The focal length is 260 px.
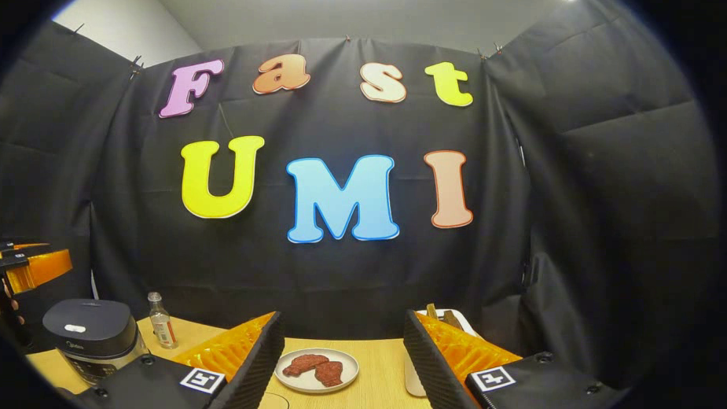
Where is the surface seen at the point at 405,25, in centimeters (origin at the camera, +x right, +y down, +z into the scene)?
(37.2, -160.7, 150.4)

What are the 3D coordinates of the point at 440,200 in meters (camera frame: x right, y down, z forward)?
(0.273, -0.015, 0.863)

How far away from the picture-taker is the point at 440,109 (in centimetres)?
95.8

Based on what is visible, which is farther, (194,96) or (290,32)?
(290,32)

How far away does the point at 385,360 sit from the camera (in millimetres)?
548

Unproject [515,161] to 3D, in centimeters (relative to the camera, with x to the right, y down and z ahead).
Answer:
(61.4, -19.7, 87.4)

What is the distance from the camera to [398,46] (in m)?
1.007

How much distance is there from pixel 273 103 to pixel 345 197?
47.8 centimetres

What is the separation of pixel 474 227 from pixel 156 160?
4.097ft

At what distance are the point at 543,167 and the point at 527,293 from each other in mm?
523

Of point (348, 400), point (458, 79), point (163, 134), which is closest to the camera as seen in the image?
point (348, 400)

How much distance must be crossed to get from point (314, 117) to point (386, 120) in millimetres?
264

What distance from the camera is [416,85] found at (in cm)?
96.7

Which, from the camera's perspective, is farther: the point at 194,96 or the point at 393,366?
the point at 194,96

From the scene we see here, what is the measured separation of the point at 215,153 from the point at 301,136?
1.036 feet

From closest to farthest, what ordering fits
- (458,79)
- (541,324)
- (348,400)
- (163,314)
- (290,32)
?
(348,400) < (163,314) < (541,324) < (458,79) < (290,32)

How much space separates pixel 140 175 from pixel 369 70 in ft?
3.500

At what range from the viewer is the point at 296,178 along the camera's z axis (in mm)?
800

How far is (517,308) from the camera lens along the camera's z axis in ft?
2.418

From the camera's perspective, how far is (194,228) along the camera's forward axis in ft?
2.374

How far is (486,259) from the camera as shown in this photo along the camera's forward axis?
850 mm

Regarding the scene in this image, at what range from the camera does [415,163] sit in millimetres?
884
